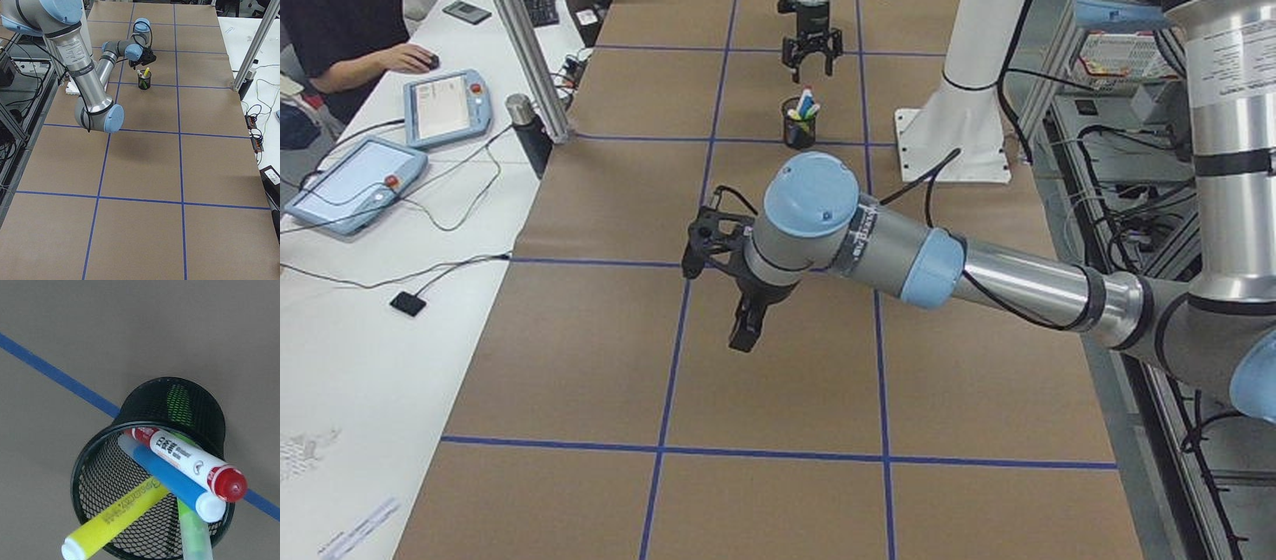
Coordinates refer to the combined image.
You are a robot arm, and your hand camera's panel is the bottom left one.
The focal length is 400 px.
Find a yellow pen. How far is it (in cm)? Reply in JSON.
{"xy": [116, 516], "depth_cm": 22.3}
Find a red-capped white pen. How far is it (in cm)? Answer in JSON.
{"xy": [185, 459], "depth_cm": 20.1}
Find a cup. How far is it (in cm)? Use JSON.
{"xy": [107, 456], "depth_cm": 27.6}
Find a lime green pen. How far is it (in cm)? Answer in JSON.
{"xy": [195, 550], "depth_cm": 20.5}
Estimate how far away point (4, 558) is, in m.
0.360
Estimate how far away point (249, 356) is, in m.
0.286
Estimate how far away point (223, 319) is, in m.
0.281
